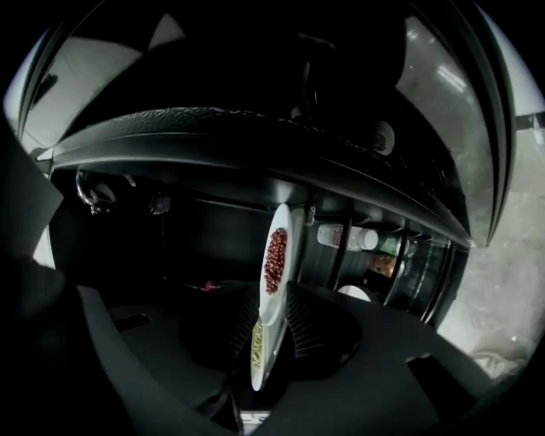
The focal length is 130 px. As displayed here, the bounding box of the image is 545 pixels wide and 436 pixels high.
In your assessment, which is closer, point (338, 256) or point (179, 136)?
point (179, 136)

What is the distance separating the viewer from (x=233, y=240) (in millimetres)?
352

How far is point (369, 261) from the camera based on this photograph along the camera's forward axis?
0.354 meters

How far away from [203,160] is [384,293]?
1.773 feet

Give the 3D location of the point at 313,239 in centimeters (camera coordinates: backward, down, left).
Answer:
(-37.3, 6.4, -12.0)

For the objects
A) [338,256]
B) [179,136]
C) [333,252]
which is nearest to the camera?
[179,136]

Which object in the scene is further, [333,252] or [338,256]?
[333,252]

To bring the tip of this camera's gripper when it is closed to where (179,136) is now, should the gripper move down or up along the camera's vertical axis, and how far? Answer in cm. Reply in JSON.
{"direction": "up", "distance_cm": 9.3}

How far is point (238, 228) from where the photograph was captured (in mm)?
352

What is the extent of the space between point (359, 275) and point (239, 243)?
0.435 metres

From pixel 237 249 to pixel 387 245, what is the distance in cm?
44.0

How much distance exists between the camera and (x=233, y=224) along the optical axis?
13.75 inches

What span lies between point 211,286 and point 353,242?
0.375 m

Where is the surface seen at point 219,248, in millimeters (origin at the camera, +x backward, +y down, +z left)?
(-349, 86, 157)

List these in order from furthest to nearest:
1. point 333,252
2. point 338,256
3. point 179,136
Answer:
point 333,252 → point 338,256 → point 179,136

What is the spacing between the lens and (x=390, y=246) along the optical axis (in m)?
0.289

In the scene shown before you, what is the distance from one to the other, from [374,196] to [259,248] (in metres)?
0.331

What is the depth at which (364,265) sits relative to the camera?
0.391 m

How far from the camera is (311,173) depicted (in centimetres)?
5.6

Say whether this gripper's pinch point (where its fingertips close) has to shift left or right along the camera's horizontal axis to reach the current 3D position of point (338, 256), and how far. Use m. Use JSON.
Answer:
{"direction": "right", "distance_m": 0.084}

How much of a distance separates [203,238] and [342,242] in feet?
1.149

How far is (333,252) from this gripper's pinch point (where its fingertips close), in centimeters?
34.1

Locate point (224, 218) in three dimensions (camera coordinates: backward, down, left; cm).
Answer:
(-34.5, 0.0, 13.7)

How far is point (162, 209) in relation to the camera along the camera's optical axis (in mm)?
230

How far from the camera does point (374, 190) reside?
2.39 inches
